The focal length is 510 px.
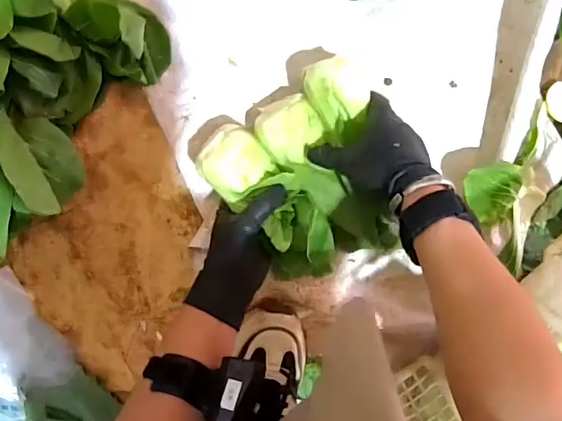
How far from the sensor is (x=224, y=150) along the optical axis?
0.462 m

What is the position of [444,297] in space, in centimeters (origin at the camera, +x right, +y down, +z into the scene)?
(11.0, 5.7, 32.8)

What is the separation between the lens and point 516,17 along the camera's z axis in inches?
20.36

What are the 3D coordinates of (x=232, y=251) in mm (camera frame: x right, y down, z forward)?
(-42, 36, 443)

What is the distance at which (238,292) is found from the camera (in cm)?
44.3

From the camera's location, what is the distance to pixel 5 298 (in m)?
0.520

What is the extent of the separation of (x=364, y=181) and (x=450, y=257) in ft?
0.349

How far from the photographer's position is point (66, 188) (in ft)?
1.521

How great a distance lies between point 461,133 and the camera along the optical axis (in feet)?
1.790

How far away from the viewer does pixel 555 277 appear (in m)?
0.451

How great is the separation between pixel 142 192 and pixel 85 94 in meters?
0.126

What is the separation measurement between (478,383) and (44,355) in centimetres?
47.8

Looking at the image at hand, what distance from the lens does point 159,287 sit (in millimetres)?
547

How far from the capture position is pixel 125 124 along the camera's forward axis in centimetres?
50.3

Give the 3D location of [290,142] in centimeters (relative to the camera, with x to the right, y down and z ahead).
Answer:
(0.9, -6.3, 47.3)
